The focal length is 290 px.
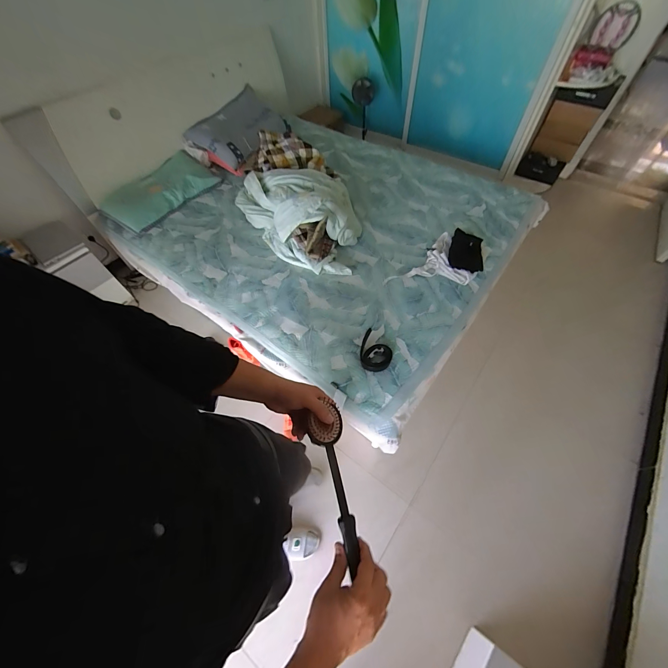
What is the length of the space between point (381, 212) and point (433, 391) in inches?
44.93

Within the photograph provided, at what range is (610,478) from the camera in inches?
53.14

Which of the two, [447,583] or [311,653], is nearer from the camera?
[311,653]

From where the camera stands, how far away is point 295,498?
132.4cm

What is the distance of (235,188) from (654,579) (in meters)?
2.70

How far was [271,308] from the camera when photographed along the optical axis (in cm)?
138.6

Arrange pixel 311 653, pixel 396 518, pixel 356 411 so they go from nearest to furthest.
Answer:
pixel 311 653, pixel 356 411, pixel 396 518

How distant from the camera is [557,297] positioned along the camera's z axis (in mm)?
2095

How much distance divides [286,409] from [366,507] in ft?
3.34

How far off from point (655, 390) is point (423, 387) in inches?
54.40

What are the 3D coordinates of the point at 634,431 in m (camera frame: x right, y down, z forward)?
(1.482, 0.483, 1.445)

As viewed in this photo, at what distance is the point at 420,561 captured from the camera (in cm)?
120.2

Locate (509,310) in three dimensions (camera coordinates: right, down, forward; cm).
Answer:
(124.4, -16.6, 207.9)

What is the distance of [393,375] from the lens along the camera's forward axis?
1.17 meters

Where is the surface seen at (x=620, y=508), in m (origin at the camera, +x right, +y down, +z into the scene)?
(1.221, 0.745, 1.248)

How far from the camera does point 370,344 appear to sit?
124.7cm

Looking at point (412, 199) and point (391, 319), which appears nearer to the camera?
point (391, 319)

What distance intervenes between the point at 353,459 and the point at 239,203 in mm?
1522

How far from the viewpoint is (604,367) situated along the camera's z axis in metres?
1.70

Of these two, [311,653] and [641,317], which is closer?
[311,653]

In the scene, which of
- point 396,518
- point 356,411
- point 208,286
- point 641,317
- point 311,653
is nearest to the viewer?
point 311,653

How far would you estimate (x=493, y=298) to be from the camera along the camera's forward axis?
2095mm

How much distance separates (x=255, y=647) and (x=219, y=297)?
4.628ft
